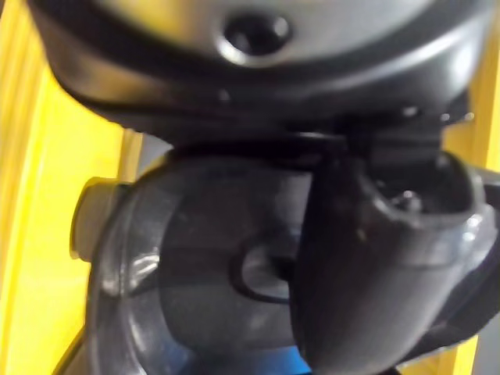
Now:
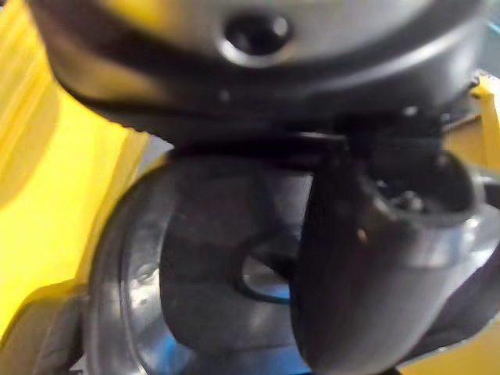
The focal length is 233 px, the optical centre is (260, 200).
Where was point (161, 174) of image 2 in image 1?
on the gripper
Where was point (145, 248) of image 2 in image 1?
moved
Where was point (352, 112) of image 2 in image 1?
on the gripper
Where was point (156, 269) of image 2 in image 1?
moved
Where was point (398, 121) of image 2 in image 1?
on the gripper
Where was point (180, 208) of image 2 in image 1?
on the gripper
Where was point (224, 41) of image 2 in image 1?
moved
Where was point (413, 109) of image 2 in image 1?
on the gripper
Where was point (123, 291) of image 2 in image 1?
moved
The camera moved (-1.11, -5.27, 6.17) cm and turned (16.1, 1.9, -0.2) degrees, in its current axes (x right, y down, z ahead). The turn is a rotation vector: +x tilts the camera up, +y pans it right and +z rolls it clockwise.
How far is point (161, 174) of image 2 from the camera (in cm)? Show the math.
Same point in image 1: it moves with the camera, so can't triangulate
Depth ≈ 6.6 cm
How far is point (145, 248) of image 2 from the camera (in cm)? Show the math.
Same point in image 1: it moved, so can't triangulate
Depth ≈ 7.3 cm
